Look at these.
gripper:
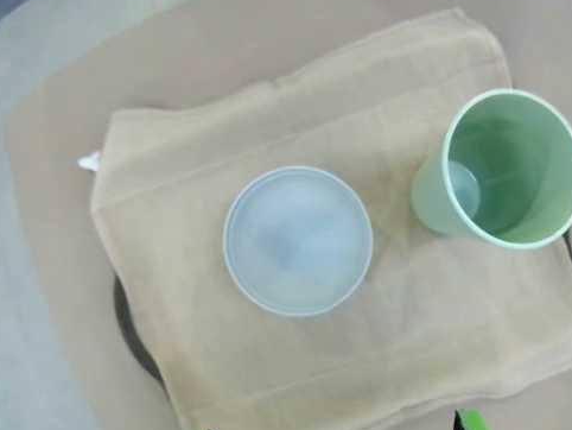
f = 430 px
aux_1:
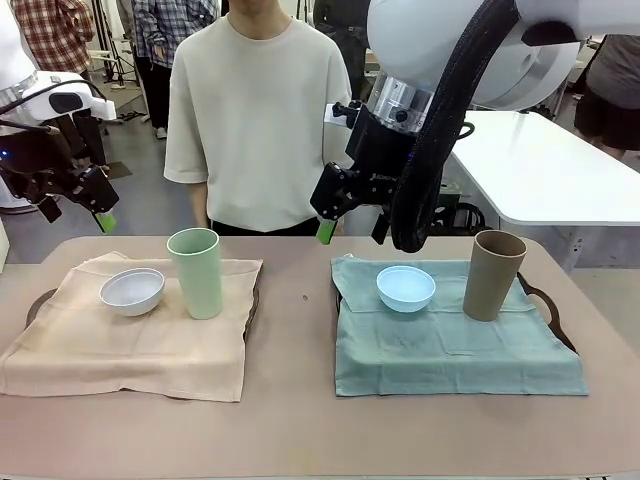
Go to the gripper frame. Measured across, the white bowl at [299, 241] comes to 12.0 cm.
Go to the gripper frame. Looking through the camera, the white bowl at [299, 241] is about 35.1 cm away.
